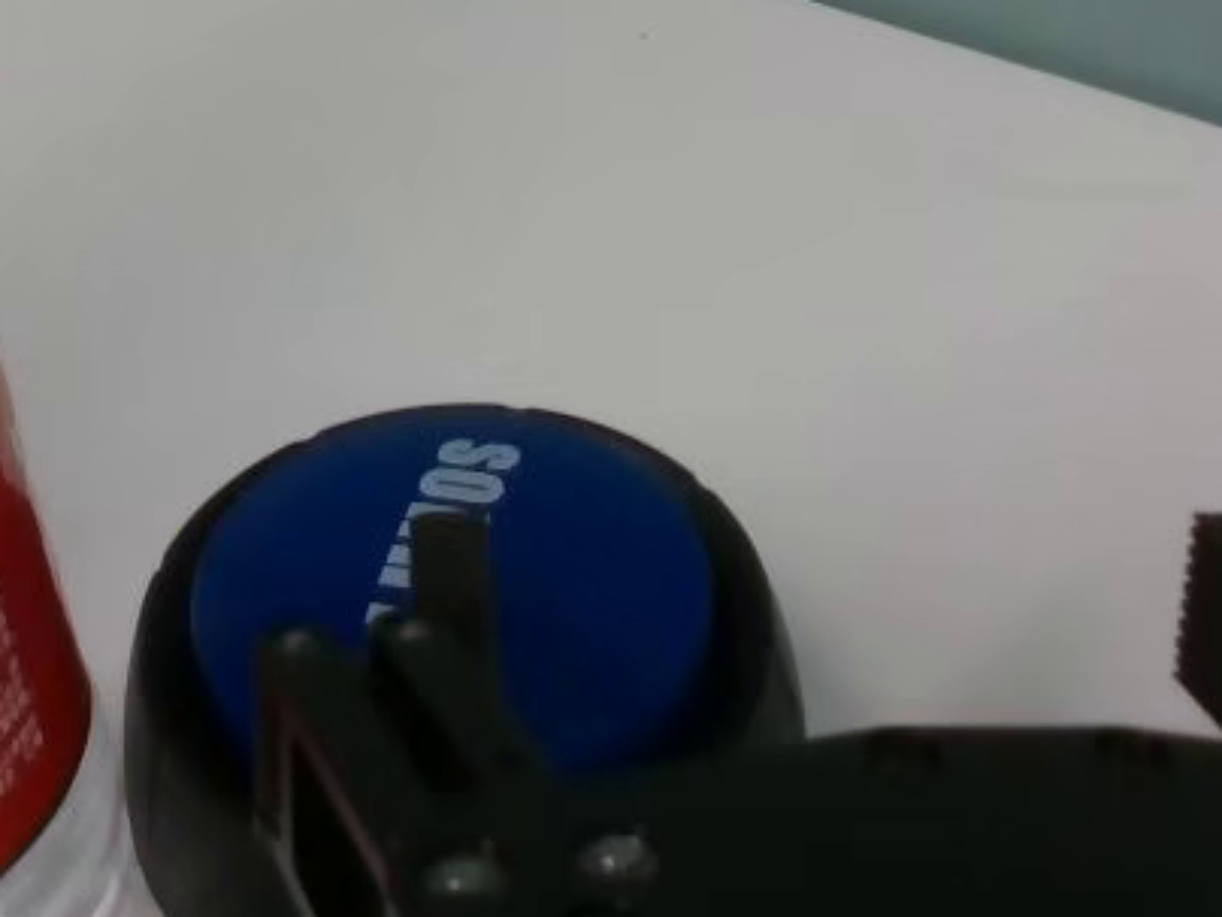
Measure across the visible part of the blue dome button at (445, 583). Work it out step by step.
Real span ≈ 6.3 cm
Edge pixels: (195, 572), (712, 596)
Span in the image = √((712 - 195)² + (596 - 572)²) = 518 px
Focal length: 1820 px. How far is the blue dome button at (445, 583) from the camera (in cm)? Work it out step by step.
Depth = focal length × real span / span in the image = 1820 × 6.3 / 518 = 22.1 cm
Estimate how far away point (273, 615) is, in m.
0.219
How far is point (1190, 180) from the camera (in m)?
0.343
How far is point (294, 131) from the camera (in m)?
0.390
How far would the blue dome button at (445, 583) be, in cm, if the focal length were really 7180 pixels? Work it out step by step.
Depth = focal length × real span / span in the image = 7180 × 6.3 / 518 = 87.3 cm
